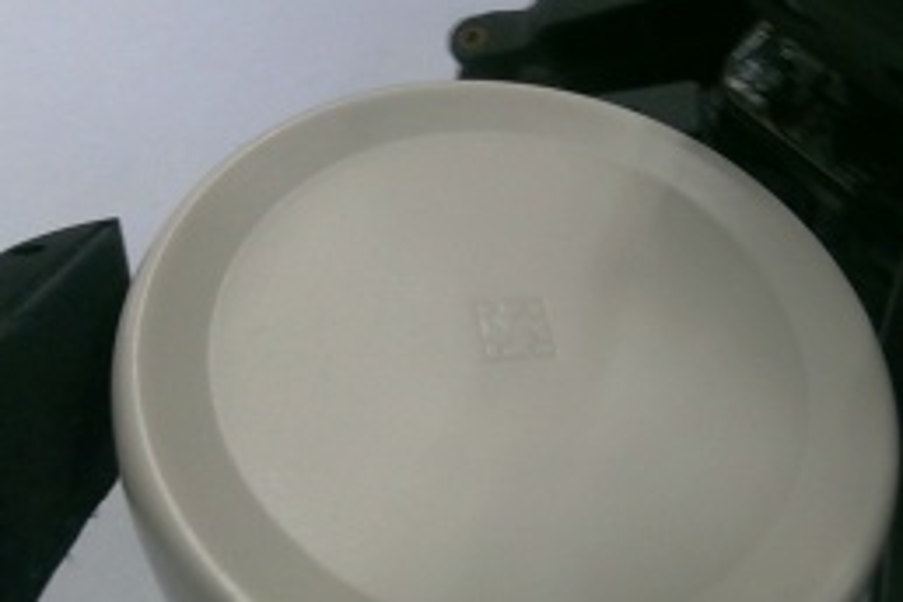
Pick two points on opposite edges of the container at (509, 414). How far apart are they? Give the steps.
Actual span: about 7.4 cm
Edge pixels: (117, 413), (894, 413)
Span in the image = 894 - 117 = 777 px
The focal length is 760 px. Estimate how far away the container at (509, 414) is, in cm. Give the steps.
Depth = focal length * actual span / span in the image = 760 * 7.4 / 777 = 7.2 cm
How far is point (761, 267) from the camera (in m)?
0.08
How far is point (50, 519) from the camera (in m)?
0.07
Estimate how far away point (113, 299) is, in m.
0.08
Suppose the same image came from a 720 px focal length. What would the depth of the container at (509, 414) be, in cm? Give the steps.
Depth = focal length * actual span / span in the image = 720 * 7.4 / 777 = 6.9 cm
